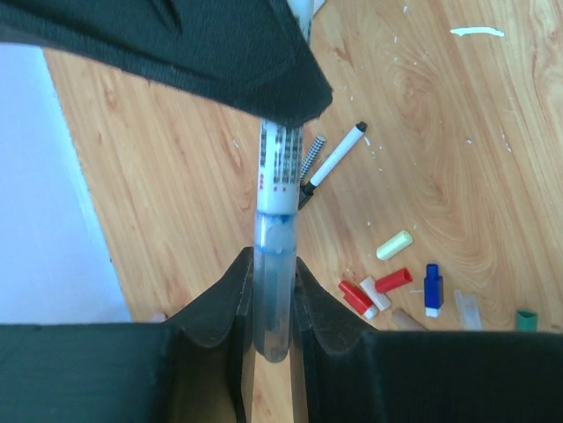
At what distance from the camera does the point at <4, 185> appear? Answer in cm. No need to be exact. 58 centimetres
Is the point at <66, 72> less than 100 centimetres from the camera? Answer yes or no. Yes
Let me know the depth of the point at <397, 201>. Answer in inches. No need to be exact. 12 inches
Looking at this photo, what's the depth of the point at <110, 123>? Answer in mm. 557 millimetres
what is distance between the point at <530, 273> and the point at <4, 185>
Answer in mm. 684 millimetres
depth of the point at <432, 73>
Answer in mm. 280 millimetres
